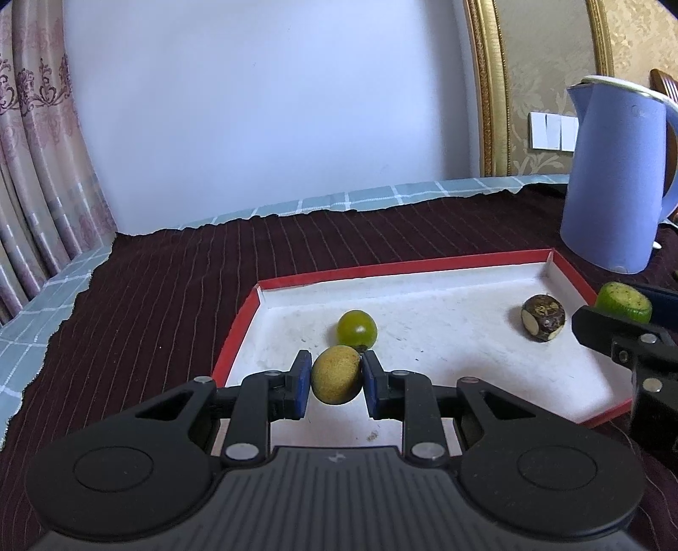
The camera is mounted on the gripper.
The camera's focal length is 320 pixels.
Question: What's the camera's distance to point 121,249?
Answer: Approx. 56.1 cm.

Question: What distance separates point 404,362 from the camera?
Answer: Approx. 24.2 cm.

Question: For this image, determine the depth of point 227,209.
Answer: Approx. 90.9 cm.

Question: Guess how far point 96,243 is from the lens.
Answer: Approx. 93.0 cm.

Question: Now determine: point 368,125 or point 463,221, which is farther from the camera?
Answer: Point 368,125.

